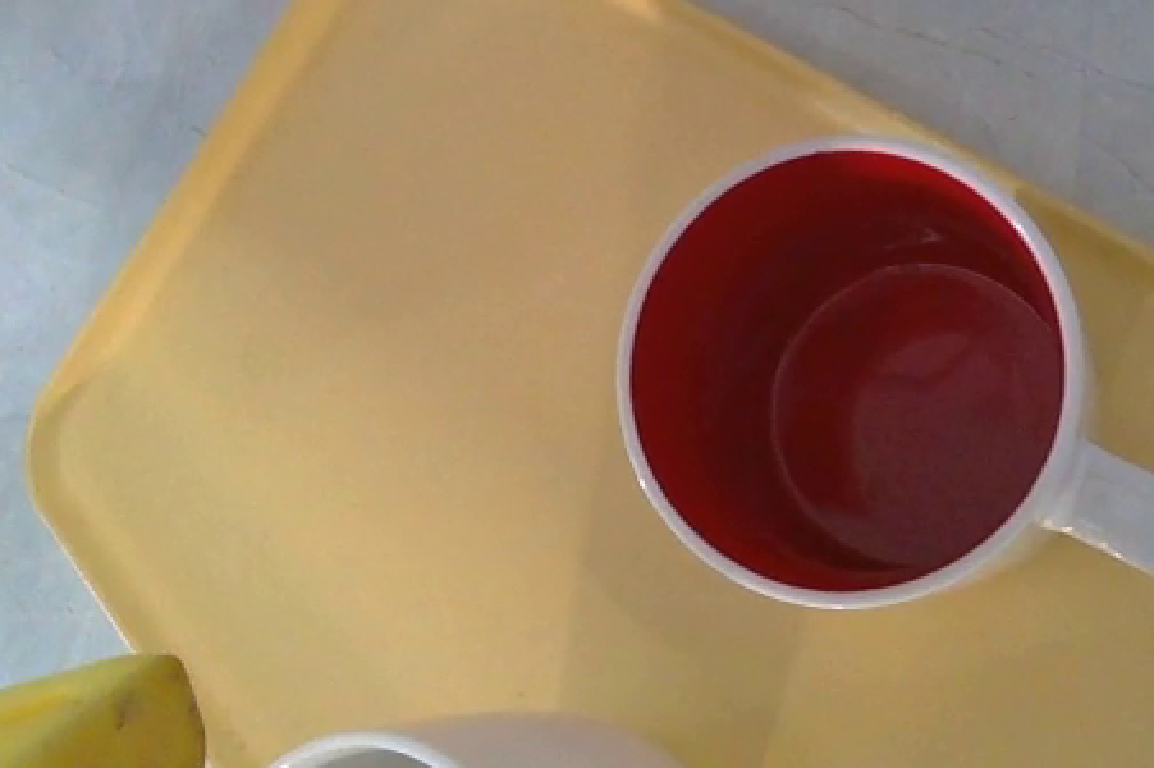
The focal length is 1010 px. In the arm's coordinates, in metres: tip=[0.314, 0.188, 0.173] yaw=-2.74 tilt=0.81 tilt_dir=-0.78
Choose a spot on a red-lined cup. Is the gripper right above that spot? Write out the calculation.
Red-lined cup: pixel (858, 375)
Spot straight below the gripper: (942, 644)
Gap right in the image ~ -0.015 m
Gap up in the image ~ 0.064 m
Image right, in the arm's axes = (cos(yaw), sin(yaw)) = (cos(-2.74), sin(-2.74)) = (-0.920, -0.391)
Image up, in the arm's axes = (-sin(yaw), cos(yaw)) = (0.391, -0.920)
Move = gap right * image right + gap up * image up = -0.015 * (-0.920, -0.391) + 0.064 * (0.391, -0.920) = (0.039, -0.053) m
Target = tip + move = (0.314, 0.188) + (0.039, -0.053) = (0.353, 0.135) m
Distance to move = sqrt(0.039**2 + (-0.053)**2) = 0.066 m
Lined up (within 0.02 m)? 0.066 >= 0.02, so no
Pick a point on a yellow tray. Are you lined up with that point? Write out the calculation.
Yellow tray: pixel (331, 272)
Spot straight below the gripper: (942, 644)
Gap right in the image ~ -0.195 m
Gap up in the image ~ 0.119 m
Image right, in the arm's axes = (cos(yaw), sin(yaw)) = (cos(-2.74), sin(-2.74)) = (-0.920, -0.391)
Image up, in the arm's axes = (-sin(yaw), cos(yaw)) = (0.391, -0.920)
Move = gap right * image right + gap up * image up = -0.195 * (-0.920, -0.391) + 0.119 * (0.391, -0.920) = (0.226, -0.033) m
Target = tip + move = (0.314, 0.188) + (0.226, -0.033) = (0.540, 0.155) m
Distance to move = sqrt(0.226**2 + (-0.033)**2) = 0.228 m
Lined up (within 0.02 m)? 0.228 >= 0.02, so no
